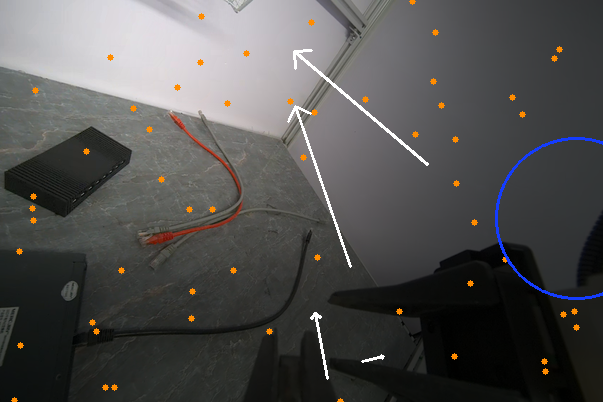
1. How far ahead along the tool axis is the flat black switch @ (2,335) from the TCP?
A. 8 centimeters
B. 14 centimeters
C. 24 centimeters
A
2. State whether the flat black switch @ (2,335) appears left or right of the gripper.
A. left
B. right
A
